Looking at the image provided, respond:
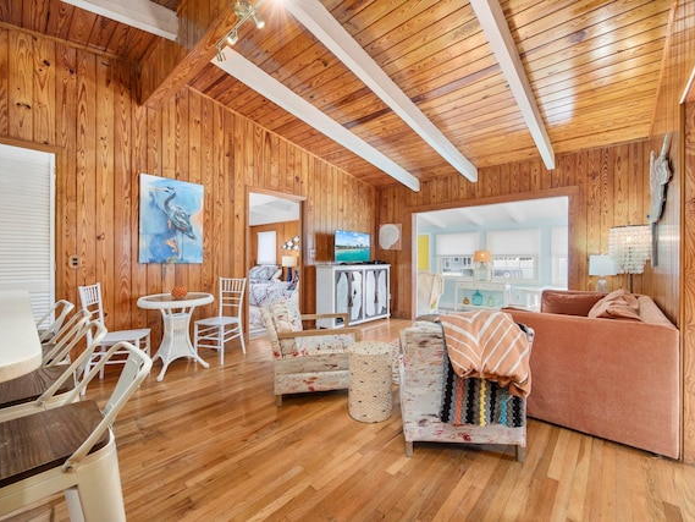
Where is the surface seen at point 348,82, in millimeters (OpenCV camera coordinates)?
(26, -1909, 3303)

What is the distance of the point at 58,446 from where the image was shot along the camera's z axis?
0.90 metres

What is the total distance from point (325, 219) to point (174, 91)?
2704 mm

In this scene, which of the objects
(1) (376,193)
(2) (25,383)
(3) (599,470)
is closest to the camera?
(2) (25,383)

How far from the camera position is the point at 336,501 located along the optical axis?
4.75 feet

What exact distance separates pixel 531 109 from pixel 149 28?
3.54 m

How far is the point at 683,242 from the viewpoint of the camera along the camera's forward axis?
5.31 ft

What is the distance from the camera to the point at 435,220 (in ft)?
24.7

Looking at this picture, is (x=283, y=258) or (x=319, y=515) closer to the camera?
(x=319, y=515)

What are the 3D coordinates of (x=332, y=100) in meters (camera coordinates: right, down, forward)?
(-0.16, -1.90, 3.67)

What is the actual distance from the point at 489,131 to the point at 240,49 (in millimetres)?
2999

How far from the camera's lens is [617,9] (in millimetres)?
2126

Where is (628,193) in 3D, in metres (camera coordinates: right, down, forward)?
(3.50, -0.83, 3.64)

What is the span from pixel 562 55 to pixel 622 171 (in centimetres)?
208

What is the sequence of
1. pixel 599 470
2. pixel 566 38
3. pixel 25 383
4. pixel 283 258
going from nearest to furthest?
pixel 25 383, pixel 599 470, pixel 566 38, pixel 283 258

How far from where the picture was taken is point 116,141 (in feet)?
10.8

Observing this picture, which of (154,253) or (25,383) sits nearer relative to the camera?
(25,383)

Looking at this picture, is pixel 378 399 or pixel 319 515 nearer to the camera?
pixel 319 515

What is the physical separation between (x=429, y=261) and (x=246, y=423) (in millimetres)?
6707

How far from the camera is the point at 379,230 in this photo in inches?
243

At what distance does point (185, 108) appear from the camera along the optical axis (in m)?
3.74

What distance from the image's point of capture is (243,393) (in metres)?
2.66

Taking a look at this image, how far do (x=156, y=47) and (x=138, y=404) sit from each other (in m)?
3.20
